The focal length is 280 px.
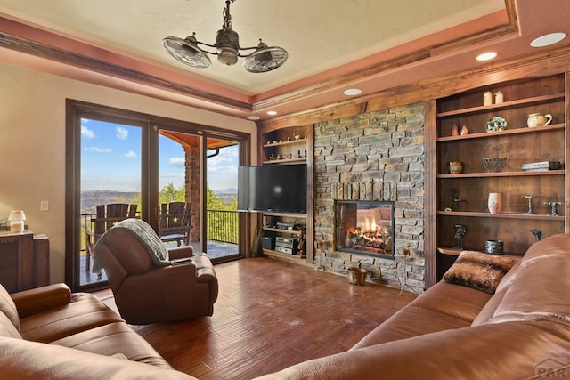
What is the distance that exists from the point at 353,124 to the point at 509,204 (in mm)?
2210

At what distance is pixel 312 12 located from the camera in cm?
256

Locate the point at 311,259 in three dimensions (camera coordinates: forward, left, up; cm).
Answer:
(475, -45, -119)

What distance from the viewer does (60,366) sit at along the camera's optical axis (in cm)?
60

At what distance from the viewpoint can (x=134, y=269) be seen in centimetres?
253

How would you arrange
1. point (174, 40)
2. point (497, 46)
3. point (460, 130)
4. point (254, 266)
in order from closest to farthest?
point (174, 40)
point (497, 46)
point (460, 130)
point (254, 266)

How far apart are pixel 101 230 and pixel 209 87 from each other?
8.33 feet

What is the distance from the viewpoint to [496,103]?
313 cm

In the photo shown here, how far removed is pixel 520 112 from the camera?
10.3 feet

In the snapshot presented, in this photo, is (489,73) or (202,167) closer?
(489,73)

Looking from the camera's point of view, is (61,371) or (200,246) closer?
(61,371)

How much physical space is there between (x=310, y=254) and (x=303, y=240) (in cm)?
34

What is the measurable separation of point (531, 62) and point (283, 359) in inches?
146

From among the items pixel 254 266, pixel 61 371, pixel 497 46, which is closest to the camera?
pixel 61 371

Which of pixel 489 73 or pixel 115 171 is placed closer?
pixel 489 73

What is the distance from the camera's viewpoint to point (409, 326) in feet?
5.42

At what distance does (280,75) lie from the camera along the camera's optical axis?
3.98 meters

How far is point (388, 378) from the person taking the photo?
473 mm

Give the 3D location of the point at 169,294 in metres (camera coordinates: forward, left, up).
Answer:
(2.58, 1.07, -0.97)

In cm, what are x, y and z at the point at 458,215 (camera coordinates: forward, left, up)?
(351, -220, -33)

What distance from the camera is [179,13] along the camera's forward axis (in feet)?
8.43

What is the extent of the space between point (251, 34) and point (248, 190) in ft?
8.93

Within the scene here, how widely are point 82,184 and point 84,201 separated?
223 mm
